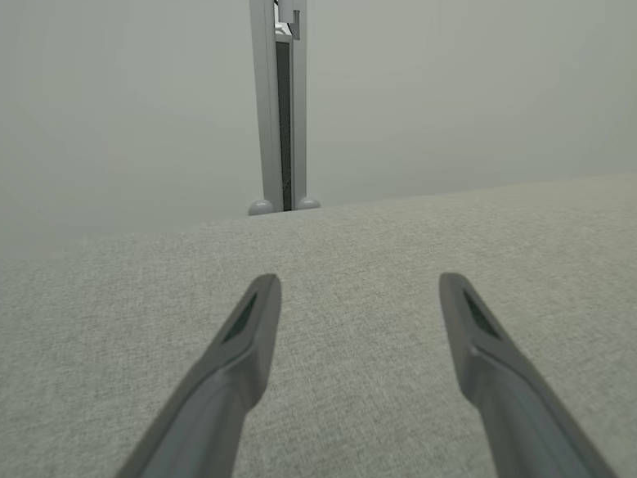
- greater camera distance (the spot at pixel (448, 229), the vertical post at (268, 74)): the vertical post at (268, 74)
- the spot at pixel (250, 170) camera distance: 64.2 centimetres
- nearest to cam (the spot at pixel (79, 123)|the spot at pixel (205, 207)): the spot at pixel (79, 123)
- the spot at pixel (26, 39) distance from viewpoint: 49.2 centimetres
